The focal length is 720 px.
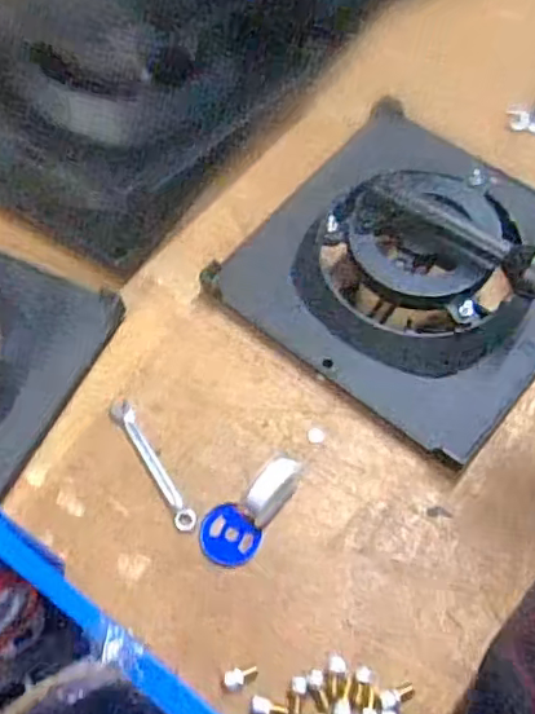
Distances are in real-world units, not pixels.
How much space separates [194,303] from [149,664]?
0.38m

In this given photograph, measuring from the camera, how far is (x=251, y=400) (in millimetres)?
666

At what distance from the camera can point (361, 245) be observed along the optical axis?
66.3 centimetres

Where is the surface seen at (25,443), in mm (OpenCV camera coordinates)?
(-220, 78, 647)

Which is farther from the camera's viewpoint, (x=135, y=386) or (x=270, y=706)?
(x=135, y=386)

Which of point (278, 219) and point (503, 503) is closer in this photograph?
point (503, 503)

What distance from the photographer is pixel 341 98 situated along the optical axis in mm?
832

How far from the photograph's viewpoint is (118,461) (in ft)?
2.10

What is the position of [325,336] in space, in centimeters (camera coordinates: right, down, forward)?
(5.4, -1.8, 68.4)

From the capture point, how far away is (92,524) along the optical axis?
0.62 m

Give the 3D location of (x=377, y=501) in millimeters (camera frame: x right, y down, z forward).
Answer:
(94, 123, 616)

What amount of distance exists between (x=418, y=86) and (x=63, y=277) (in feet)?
1.50

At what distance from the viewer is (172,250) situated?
0.74m

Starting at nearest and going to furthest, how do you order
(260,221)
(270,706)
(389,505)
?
(270,706) → (389,505) → (260,221)

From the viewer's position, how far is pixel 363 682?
544mm

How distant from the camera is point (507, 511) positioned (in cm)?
61.1

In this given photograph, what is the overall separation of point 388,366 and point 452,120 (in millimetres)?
327

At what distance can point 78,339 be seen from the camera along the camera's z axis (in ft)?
2.24

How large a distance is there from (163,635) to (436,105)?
2.074 feet

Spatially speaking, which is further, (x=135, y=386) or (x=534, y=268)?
(x=135, y=386)

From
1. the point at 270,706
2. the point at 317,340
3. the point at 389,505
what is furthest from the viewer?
the point at 317,340

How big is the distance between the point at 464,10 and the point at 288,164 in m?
0.27
